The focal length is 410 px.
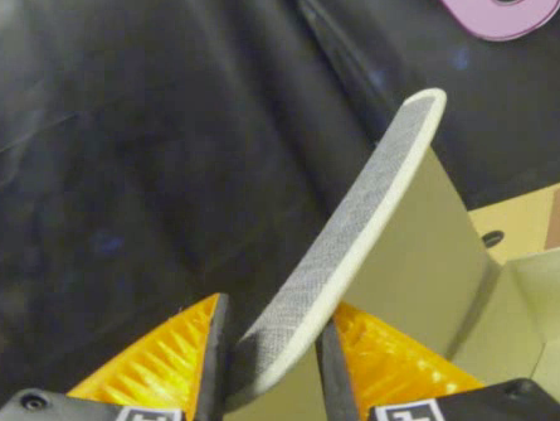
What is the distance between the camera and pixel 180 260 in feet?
2.386

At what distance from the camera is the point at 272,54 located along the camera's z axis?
0.967 m

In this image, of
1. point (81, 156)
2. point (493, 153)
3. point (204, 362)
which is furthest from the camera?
point (493, 153)

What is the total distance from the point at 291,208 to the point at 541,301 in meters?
0.606

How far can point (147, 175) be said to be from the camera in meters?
0.723

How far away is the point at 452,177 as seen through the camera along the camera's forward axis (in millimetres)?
1028

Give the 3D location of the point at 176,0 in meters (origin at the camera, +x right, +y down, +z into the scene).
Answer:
(-0.246, -0.552, 0.825)

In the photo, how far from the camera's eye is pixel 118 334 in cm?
63.4

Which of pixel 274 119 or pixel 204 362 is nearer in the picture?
pixel 204 362

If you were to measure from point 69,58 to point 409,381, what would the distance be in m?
0.807

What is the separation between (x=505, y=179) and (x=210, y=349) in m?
1.023

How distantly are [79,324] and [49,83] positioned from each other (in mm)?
487

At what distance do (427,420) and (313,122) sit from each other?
0.954m

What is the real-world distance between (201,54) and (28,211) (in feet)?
1.747

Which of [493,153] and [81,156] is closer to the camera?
[81,156]

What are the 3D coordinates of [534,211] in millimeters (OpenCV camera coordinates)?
(490, 24, 698)

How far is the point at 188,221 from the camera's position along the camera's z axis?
29.63 inches

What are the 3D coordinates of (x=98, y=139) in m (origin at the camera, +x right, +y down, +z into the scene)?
(-0.325, -0.135, 0.679)

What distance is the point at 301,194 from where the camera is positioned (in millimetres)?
918

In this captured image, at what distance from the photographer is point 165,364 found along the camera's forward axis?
10.3 cm

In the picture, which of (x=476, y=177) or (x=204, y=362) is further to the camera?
(x=476, y=177)

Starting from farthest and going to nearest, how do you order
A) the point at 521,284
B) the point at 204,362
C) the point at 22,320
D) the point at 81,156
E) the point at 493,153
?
the point at 493,153
the point at 81,156
the point at 22,320
the point at 521,284
the point at 204,362

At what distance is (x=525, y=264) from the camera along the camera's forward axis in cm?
33.7
